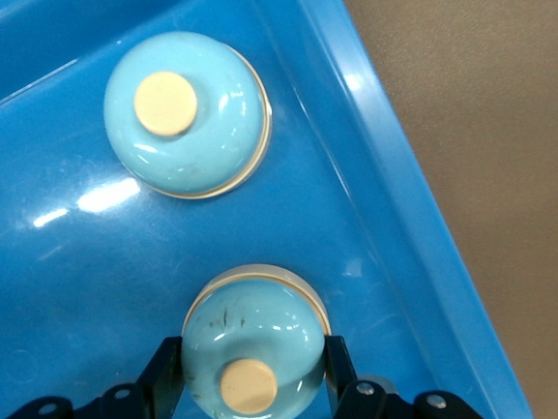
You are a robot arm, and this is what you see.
Relative to the camera, the cream button @ (249, 387) sits at a depth of thirteen centimetres.
Relative to the camera, pixel (167, 76) sits at a depth of twelve centimetres.
Relative to the camera, pixel (226, 274) sits at a depth of sixteen centimetres.
Relative to the camera, pixel (460, 156) sits at a depth of sixteen centimetres.
Relative to the camera, pixel (368, 230) sits at a depth of sixteen centimetres.
Relative to the camera, pixel (294, 343) sits at a depth of thirteen centimetres.
The photo places pixel (183, 185) at a depth of thirteen centimetres.
As the crow flies, pixel (170, 74) to pixel (226, 274) is eight centimetres.
